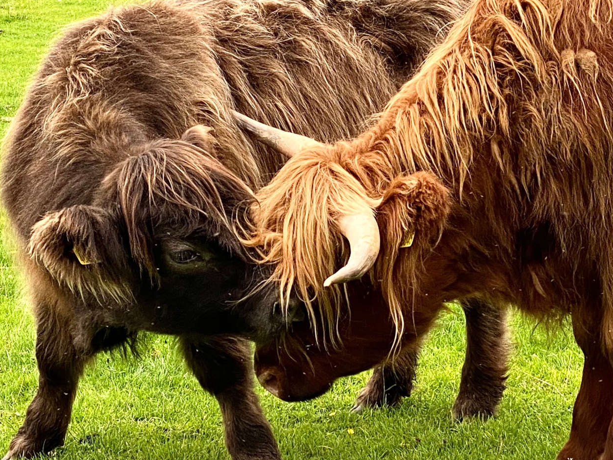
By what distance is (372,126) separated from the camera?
3895 mm

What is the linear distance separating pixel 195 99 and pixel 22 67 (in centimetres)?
915

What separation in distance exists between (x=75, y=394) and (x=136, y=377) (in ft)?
2.87

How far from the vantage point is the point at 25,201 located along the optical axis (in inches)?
163

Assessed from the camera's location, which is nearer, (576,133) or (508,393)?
(576,133)

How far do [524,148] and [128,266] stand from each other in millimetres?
1546

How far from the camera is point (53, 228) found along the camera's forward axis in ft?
11.8

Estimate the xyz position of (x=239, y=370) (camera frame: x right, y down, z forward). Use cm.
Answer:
(-29, 62, 428)

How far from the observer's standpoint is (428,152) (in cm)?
355

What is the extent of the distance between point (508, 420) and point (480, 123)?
76.0 inches

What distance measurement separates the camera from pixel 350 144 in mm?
3693

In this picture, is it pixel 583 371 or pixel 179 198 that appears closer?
pixel 179 198

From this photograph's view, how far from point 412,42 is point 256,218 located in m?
2.19

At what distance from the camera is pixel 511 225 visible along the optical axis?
11.8 ft

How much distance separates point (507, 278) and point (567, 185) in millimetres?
448

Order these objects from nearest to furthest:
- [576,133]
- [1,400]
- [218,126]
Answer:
[576,133] < [218,126] < [1,400]

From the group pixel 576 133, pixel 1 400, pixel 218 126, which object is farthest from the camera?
pixel 1 400

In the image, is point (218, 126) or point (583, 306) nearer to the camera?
point (583, 306)

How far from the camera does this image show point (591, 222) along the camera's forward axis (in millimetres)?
3495

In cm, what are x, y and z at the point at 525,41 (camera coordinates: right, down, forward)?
(79, -68, 353)

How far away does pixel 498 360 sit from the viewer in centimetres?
503

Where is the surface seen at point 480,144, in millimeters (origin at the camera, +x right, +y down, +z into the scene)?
(630, -309, 3540)

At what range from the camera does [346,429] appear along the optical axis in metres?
4.94
